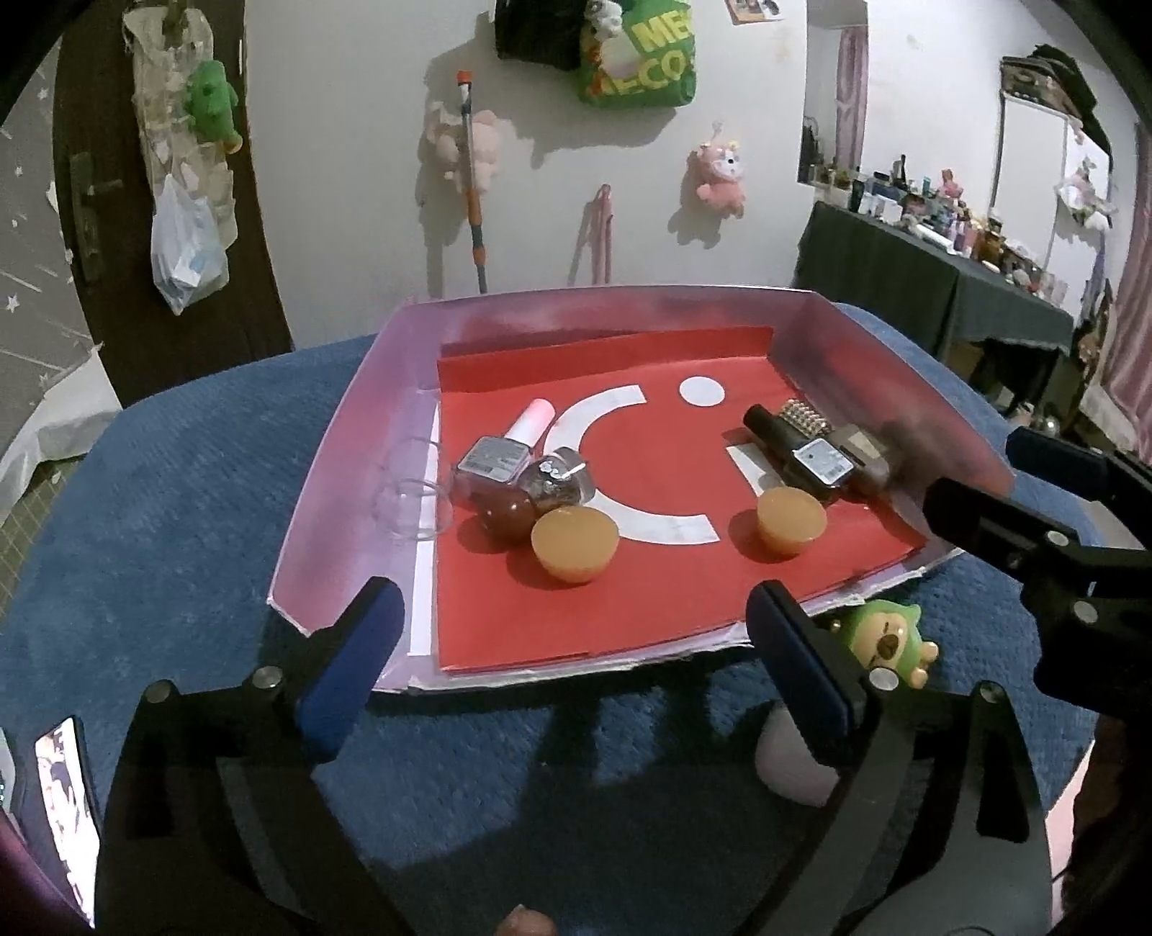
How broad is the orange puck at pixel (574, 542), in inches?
About 1.5in
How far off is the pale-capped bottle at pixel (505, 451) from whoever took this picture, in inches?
About 9.1in
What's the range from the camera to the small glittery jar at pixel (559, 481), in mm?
About 206mm
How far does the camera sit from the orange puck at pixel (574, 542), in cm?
About 18.8cm
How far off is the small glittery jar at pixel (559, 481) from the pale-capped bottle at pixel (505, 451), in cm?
About 4.1cm
